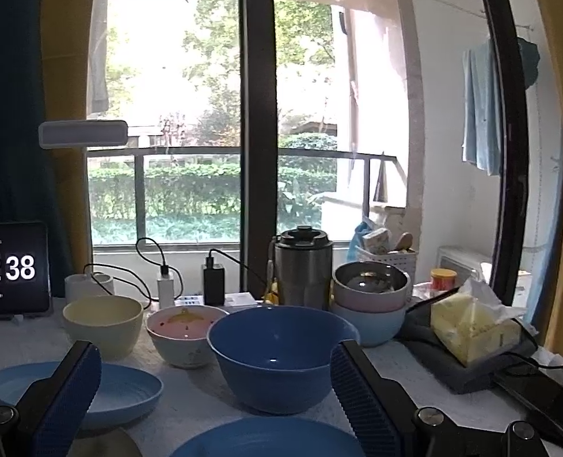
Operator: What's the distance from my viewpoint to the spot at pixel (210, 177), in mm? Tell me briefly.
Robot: Measured from the camera, the spot at pixel (210, 177) is 1898 mm away.
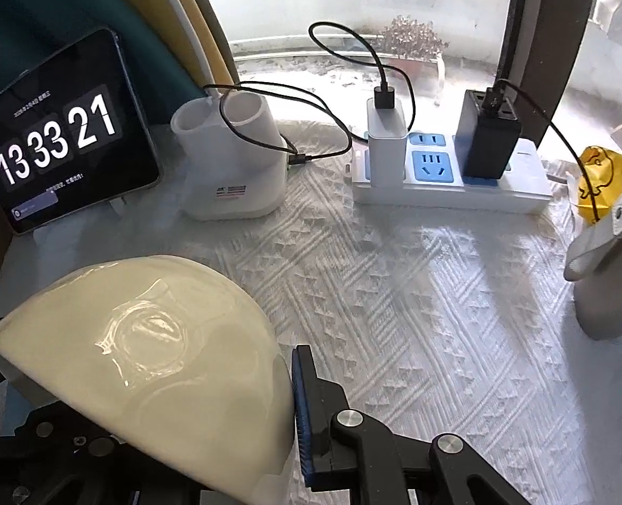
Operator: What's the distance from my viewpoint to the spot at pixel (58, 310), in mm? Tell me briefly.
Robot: Measured from the camera, the spot at pixel (58, 310) is 63 mm away.
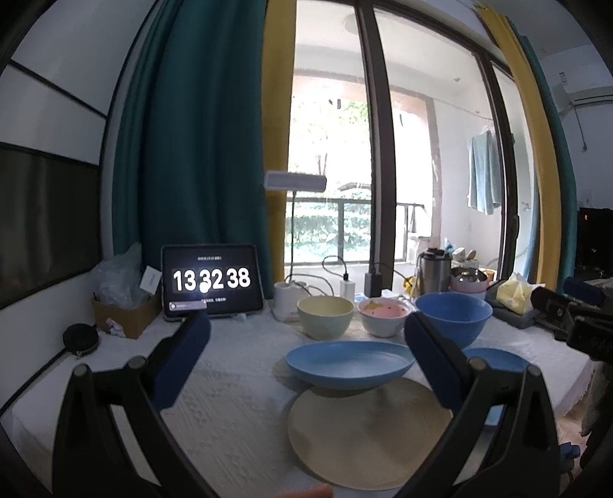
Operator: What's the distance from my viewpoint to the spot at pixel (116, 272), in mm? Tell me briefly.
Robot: Measured from the camera, the spot at pixel (116, 272) is 352 mm away.
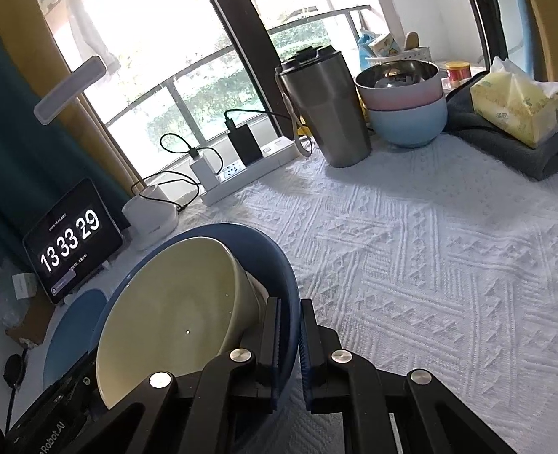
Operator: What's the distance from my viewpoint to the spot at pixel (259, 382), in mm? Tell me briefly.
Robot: Measured from the camera, the spot at pixel (259, 382) is 70 mm away.
